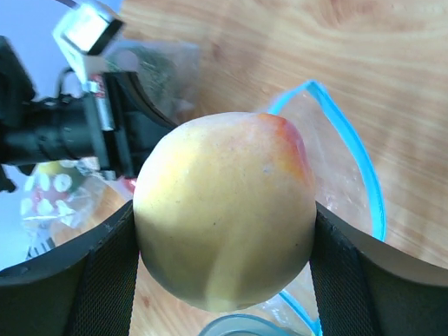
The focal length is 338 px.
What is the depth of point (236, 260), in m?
0.111
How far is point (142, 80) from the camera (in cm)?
38.5
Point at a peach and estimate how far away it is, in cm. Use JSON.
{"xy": [215, 193], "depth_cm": 10.9}
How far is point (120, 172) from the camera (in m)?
0.317
